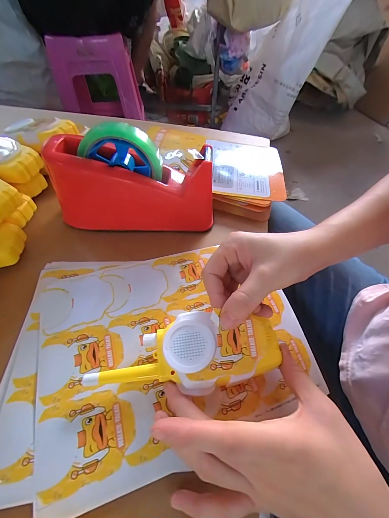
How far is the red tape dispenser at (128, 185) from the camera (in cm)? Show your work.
Edge pixels: (48, 174), (212, 176)
True size ≈ 20.2 cm
Size in pixels = √((212 − 48)² + (176 − 174)²) = 164 px
Focal length ≈ 230 px
Distance = focal length × true size / size in pixels = 230 × 20.2 / 164 = 28.3 cm
